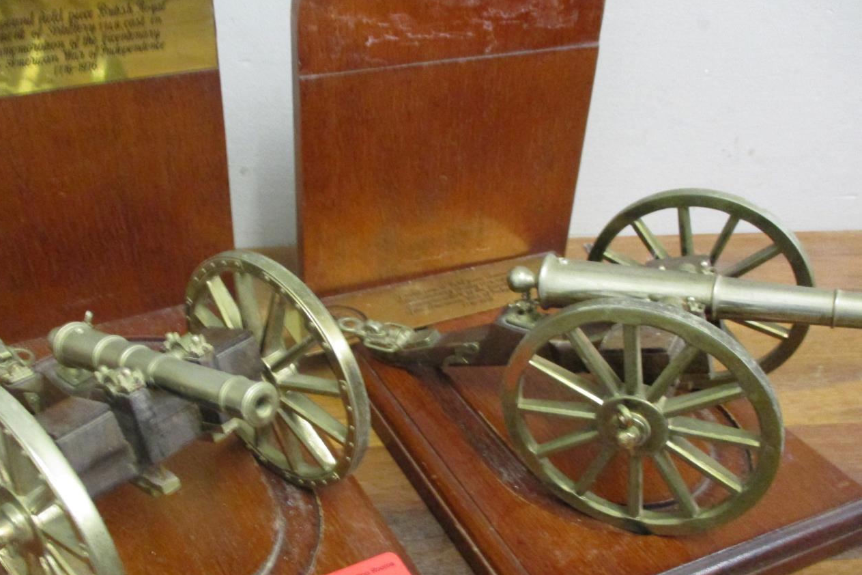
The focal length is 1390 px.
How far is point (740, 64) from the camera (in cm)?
50.9
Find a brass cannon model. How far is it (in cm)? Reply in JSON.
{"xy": [139, 427], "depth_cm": 34.3}
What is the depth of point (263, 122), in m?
0.489
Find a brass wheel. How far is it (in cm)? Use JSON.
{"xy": [33, 511], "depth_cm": 31.9}
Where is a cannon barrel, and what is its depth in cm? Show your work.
Position in the image: (165, 371)
Opposite edges: (48, 334), (276, 408)
Size in pixels = sqrt((276 - 48)^2 + (408 - 334)^2) = 240 px
Real size ≈ 5.9 cm
Distance from the camera = focal length * real size / size in pixels = 1390 * 5.9 / 240 = 34.2 cm
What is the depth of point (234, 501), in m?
0.381
